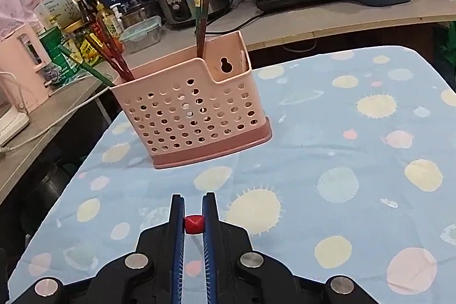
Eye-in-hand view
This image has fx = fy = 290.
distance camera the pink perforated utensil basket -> 38.2cm
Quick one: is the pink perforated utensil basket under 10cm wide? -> No
